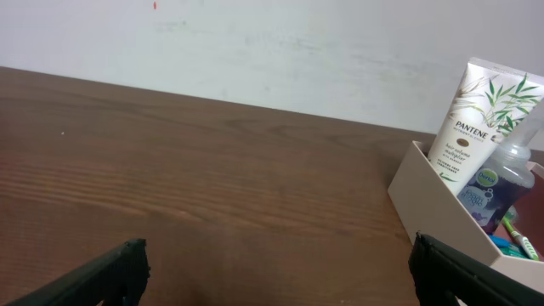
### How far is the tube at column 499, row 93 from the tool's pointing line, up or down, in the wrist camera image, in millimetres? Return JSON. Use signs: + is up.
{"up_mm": 4}

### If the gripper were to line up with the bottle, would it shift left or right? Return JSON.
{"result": "right"}

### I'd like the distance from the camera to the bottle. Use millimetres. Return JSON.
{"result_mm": 332}

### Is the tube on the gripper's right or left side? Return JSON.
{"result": "right"}

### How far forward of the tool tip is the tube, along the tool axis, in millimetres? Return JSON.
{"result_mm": 210}

